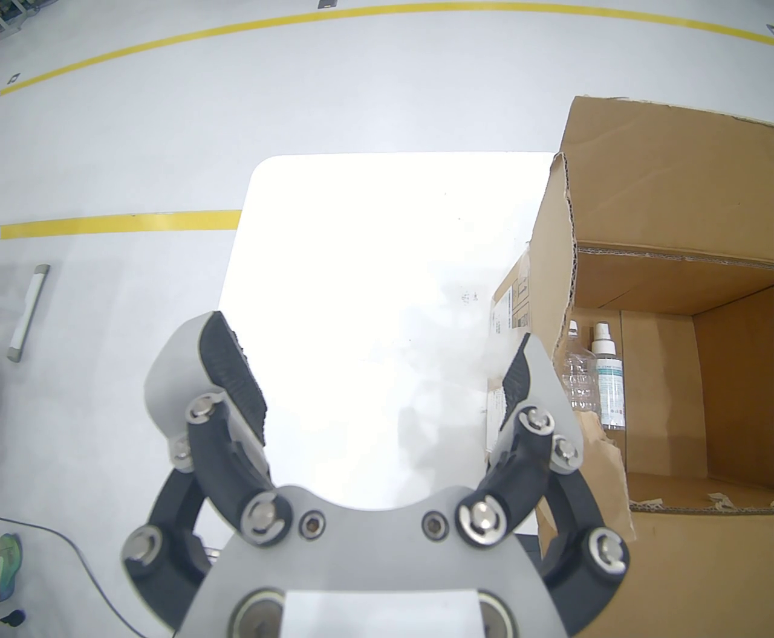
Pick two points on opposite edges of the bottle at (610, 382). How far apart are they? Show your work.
Actual size ≈ 14.0 cm
Opposite edges: (603, 322), (616, 429)
Apparent size = sqrt((616 - 603)^2 + (429 - 322)^2) = 108 px
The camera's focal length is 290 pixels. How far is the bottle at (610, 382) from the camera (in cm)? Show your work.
Depth = focal length * actual size / apparent size = 290 * 14.0 / 108 = 37.6 cm
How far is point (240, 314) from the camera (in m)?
0.472
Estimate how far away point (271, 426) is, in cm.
42.0
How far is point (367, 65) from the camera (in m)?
1.445
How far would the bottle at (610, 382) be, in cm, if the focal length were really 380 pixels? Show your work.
Depth = focal length * actual size / apparent size = 380 * 14.0 / 108 = 49.3 cm
